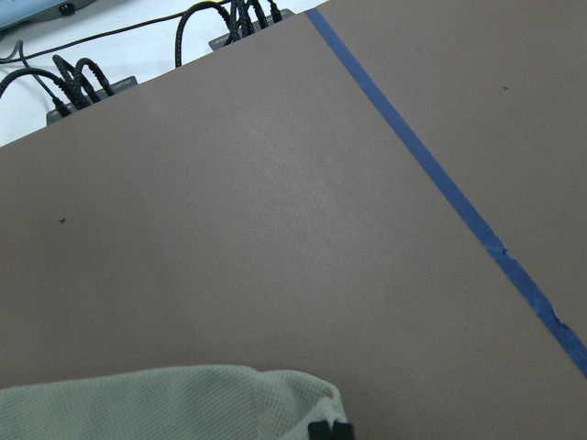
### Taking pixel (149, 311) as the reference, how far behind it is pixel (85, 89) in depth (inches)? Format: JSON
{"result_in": 5.4}

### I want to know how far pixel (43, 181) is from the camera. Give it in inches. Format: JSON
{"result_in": 10.9}

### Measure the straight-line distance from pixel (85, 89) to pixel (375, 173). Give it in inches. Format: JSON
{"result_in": 10.7}

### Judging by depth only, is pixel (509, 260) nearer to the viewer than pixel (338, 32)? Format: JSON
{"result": true}

